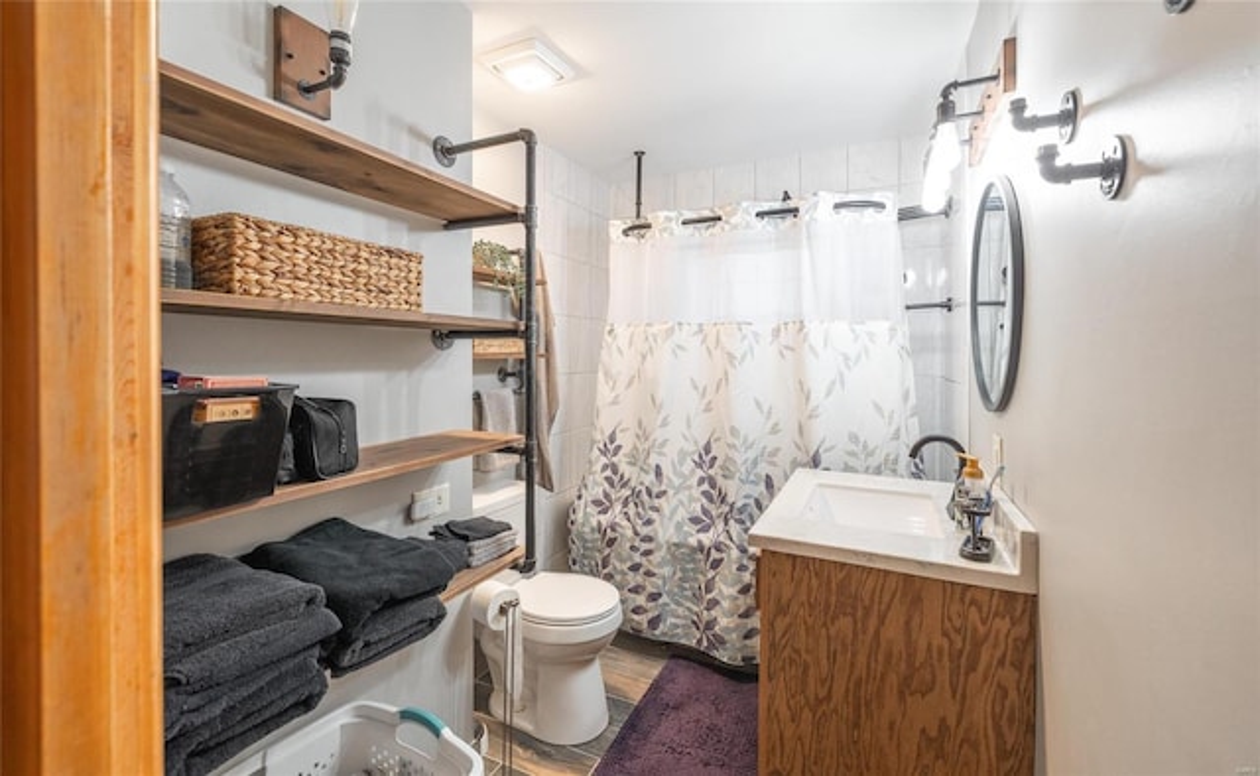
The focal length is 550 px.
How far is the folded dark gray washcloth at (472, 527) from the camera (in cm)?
154.4
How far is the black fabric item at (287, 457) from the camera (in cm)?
105.0
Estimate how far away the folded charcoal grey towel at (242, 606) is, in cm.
89.0
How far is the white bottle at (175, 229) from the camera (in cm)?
89.9
